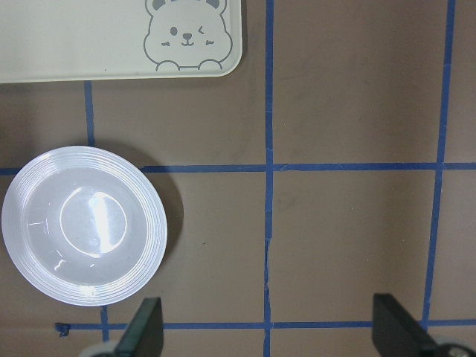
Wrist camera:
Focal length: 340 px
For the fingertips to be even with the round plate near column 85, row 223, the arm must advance 12.9 inches.
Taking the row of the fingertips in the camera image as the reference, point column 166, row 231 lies above it.
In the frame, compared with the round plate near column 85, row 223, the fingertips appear lower.
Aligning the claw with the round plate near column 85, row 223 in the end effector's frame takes 9.2 inches left and 1.4 inches down.
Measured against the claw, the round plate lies left.
